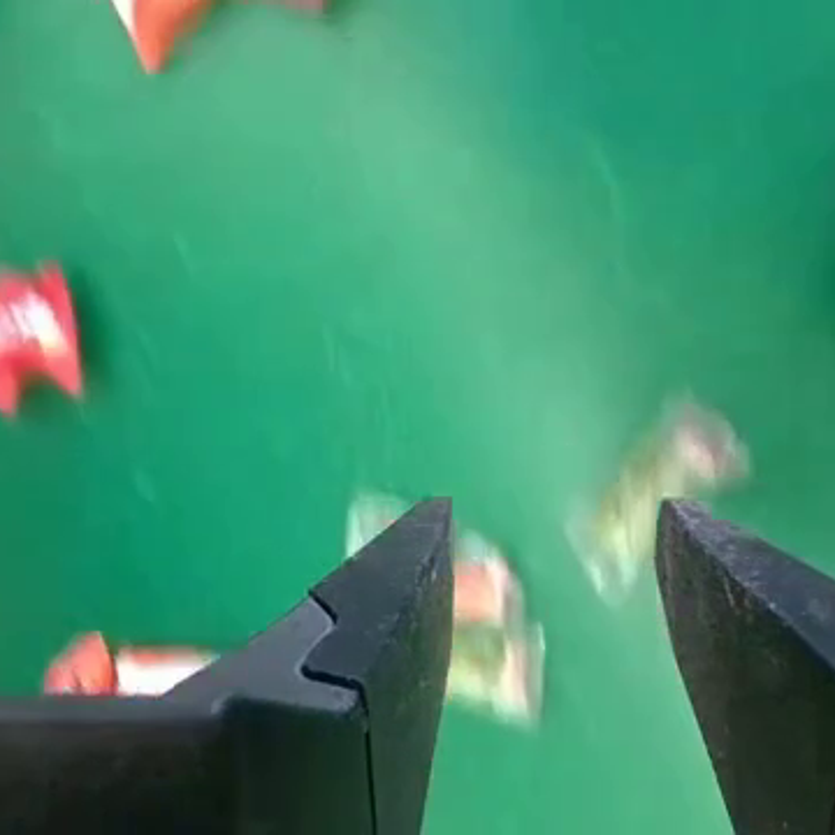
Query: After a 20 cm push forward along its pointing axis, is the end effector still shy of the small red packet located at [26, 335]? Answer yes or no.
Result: Yes
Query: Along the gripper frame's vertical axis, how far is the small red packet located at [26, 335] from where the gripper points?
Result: 3.7 cm down
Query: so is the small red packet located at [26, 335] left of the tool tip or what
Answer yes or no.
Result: Yes
